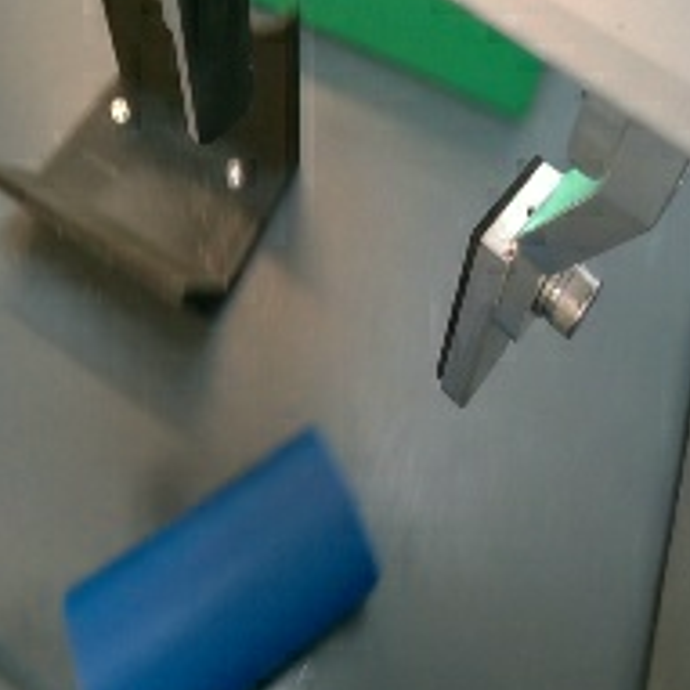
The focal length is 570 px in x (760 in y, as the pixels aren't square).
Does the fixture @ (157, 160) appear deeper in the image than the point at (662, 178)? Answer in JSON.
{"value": true}
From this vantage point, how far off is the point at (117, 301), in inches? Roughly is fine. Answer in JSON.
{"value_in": 11}
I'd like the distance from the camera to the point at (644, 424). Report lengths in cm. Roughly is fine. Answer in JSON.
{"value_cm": 26}
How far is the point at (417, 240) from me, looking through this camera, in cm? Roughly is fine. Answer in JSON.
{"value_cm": 29}
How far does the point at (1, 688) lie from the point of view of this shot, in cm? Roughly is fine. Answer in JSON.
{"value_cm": 19}
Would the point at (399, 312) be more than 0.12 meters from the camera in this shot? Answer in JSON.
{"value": true}
